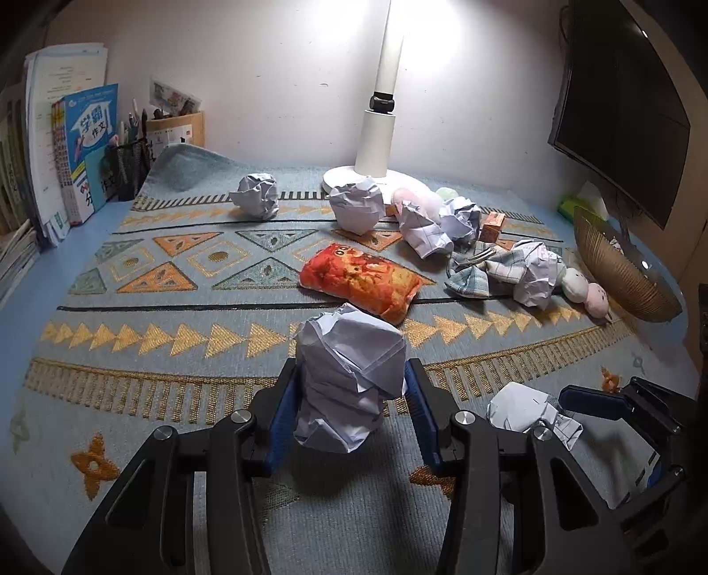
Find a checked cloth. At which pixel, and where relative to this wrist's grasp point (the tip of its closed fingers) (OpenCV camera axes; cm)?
(482, 270), offset (12.2, -5.7, 9.9)

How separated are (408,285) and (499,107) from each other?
1.508 feet

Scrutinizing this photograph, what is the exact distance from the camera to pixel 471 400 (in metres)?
0.15

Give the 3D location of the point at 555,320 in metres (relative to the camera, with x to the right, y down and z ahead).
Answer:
(0.201, 0.025, 0.212)

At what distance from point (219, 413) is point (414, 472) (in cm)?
10.5

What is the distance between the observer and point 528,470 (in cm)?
5.4

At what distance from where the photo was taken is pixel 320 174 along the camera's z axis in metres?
0.40

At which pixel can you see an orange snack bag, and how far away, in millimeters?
[361,279], 187 millimeters

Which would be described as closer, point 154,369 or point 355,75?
point 154,369

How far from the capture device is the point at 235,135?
0.35 m

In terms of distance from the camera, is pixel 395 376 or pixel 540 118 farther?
pixel 540 118

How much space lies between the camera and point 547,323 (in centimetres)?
20.8

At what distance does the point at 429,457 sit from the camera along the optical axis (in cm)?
7.0

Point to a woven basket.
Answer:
(620, 266)

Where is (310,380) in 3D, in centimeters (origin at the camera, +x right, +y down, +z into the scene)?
(-1.5, 3.3, 10.0)

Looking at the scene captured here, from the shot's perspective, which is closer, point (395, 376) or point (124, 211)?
point (395, 376)

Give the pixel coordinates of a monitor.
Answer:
(620, 133)

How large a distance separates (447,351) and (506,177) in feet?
1.61

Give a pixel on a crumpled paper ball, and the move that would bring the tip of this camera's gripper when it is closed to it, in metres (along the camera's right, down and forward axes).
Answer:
(350,381), offset (0.000, -0.003, -0.035)

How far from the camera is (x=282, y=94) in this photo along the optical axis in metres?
0.33

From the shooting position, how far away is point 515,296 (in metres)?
0.22

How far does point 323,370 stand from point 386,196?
276mm
